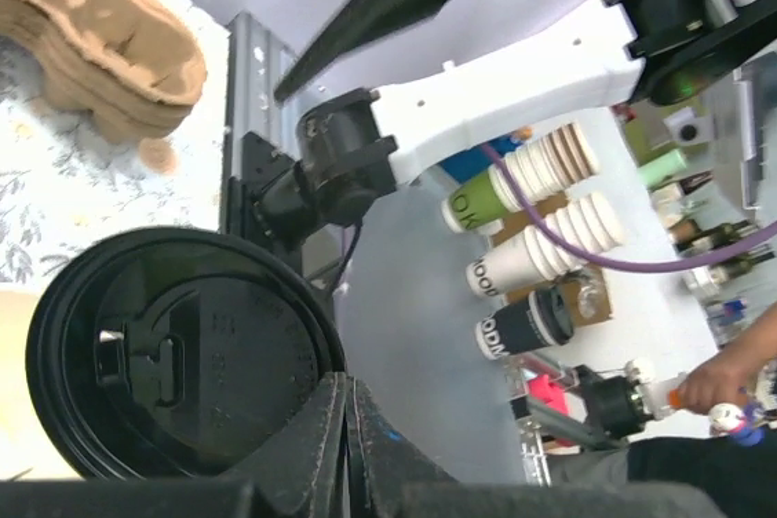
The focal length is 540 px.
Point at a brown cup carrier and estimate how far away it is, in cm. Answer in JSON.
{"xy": [92, 58], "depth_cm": 32.9}
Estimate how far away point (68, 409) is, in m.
0.158
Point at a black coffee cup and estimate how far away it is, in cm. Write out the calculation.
Position in the image: (536, 323)
Endpoints: (475, 334), (569, 312)
Span in pixels = sqrt((569 - 475)**2 + (334 - 312)**2) = 97 px
Physical span ~ 13.2 cm
Depth = focal length * physical span / span in pixels = 540 * 13.2 / 97 = 73.5 cm
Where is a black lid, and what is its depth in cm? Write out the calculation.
Position in the image: (178, 343)
Endpoints: (46, 433), (291, 270)
Span in pixels = sqrt((291 - 46)**2 + (433 - 270)**2) = 294 px
Physical span ~ 8.7 cm
Depth = focal length * physical span / span in pixels = 540 * 8.7 / 294 = 16.0 cm
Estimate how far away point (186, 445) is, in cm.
16.2
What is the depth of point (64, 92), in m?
0.367
